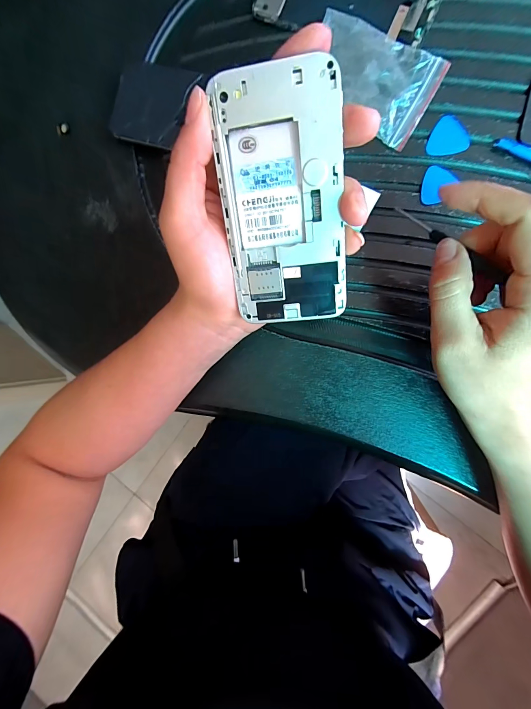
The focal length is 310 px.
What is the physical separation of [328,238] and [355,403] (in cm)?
14.8

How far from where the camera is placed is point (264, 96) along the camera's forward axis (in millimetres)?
140

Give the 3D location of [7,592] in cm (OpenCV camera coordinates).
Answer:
(-15.0, 13.8, 17.9)

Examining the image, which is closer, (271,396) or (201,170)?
(201,170)

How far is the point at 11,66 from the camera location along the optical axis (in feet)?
1.00

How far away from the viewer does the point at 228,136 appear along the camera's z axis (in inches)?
5.95

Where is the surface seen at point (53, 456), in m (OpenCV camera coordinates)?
(-0.171, 0.082, 0.248)

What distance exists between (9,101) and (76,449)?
1.158 feet

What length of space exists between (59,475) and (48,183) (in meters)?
0.27

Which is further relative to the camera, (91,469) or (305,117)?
(91,469)

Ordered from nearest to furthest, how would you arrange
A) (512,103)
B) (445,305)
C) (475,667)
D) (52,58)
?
(445,305) → (512,103) → (52,58) → (475,667)

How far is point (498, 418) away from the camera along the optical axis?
0.17 metres

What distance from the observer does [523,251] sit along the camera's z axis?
0.14 metres

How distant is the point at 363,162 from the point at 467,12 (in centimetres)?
13.4

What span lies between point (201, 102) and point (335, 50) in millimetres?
184

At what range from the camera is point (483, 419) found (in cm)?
17.9

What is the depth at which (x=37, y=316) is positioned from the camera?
313 millimetres

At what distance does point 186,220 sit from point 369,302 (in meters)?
0.17

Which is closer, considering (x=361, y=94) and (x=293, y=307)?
(x=293, y=307)

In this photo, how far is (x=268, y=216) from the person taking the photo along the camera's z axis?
16.4cm

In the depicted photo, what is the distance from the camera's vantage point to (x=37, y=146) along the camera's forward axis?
302mm

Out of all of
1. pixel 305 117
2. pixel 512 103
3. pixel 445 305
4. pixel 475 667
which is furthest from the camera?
pixel 475 667

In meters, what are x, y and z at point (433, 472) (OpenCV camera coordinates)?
(0.138, 0.096, 0.252)
